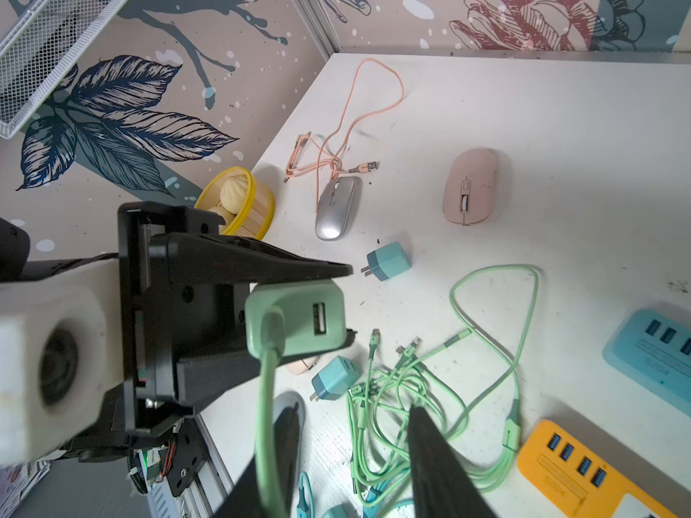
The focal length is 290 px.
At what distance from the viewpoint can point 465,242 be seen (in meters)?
0.37

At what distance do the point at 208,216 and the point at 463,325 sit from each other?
285 millimetres

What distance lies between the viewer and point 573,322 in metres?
0.28

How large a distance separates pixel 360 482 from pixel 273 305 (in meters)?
0.29

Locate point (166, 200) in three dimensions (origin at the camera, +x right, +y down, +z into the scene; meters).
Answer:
(-0.389, -0.120, 0.644)

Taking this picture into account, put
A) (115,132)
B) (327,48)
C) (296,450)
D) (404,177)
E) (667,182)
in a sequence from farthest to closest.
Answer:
(327,48)
(115,132)
(404,177)
(667,182)
(296,450)

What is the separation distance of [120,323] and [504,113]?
48.0 cm

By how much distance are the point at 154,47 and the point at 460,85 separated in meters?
0.55

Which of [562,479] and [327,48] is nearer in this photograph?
[562,479]

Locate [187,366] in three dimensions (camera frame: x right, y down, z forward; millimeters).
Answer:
(-69, 44, 129)

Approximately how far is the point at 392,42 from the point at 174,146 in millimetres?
504

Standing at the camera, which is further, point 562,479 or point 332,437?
point 332,437

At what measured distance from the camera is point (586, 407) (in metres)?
0.26

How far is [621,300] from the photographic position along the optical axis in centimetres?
27.1

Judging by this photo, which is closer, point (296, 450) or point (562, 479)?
point (296, 450)

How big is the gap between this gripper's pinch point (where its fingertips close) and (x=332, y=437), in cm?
30.4

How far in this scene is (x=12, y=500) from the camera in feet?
2.00

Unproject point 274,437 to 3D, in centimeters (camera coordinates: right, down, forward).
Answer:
(-1.9, 4.4, 7.8)

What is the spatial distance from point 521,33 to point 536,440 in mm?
525

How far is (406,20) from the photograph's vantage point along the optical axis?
1.817 feet

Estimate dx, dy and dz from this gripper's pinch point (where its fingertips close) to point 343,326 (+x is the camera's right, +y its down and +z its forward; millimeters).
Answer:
(-4, -23, 28)

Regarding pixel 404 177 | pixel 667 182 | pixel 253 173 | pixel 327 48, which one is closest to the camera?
pixel 667 182

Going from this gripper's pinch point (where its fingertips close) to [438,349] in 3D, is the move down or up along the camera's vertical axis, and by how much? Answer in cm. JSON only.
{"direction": "down", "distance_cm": 4.6}

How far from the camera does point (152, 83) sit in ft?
1.80

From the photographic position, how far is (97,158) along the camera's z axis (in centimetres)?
54.2

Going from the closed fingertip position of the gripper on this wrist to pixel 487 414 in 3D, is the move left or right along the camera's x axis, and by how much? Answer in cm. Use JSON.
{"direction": "right", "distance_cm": 14.0}

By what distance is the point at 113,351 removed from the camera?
123 millimetres
